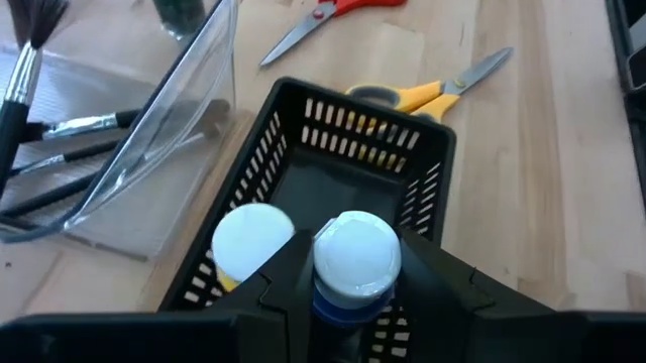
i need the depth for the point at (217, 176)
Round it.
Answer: 22 cm or so.
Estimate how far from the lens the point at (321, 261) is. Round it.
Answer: Estimated at 9 cm.
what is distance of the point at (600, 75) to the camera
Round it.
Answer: 31 cm, roughly.
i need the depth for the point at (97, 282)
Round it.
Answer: Around 19 cm.
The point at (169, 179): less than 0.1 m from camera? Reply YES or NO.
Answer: NO
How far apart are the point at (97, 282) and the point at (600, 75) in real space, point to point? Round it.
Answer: ~44 cm
